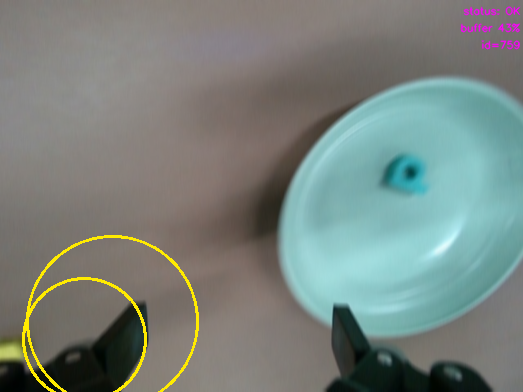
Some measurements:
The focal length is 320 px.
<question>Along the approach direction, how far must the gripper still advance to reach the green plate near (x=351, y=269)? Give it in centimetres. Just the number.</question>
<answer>8.9</answer>
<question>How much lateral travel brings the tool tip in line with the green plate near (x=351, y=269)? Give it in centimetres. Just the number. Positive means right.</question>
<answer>8.3</answer>
